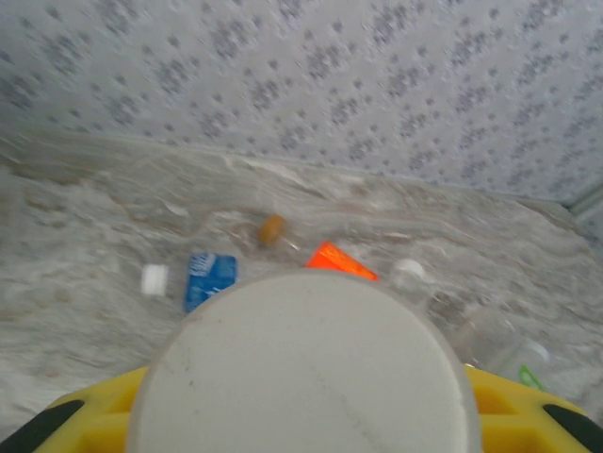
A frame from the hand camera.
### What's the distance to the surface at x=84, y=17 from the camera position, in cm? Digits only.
38.1

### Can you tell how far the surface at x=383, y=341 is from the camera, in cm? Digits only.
6.0

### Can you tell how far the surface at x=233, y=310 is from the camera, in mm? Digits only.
63

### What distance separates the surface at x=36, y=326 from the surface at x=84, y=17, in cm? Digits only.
31.4

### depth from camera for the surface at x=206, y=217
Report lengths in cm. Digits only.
47.1

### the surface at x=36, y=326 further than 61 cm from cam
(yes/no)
no

